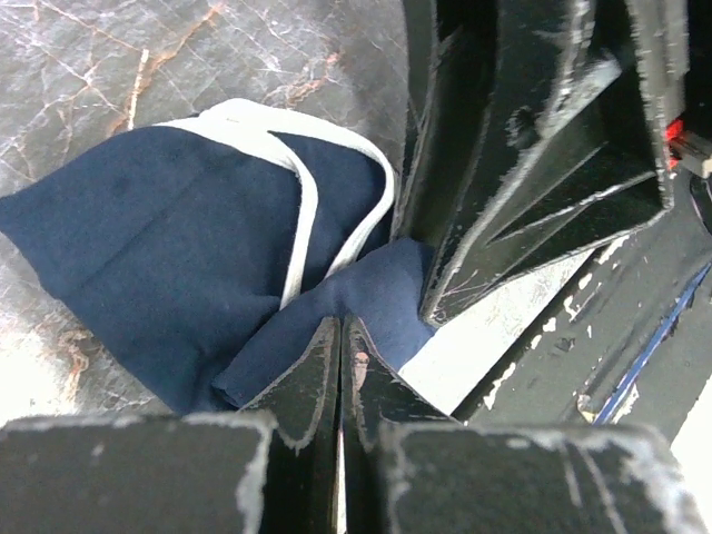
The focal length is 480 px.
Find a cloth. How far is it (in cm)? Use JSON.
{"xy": [197, 221], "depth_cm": 14.8}
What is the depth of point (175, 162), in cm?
14.5
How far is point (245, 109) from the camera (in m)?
0.157
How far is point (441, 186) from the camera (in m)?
0.155
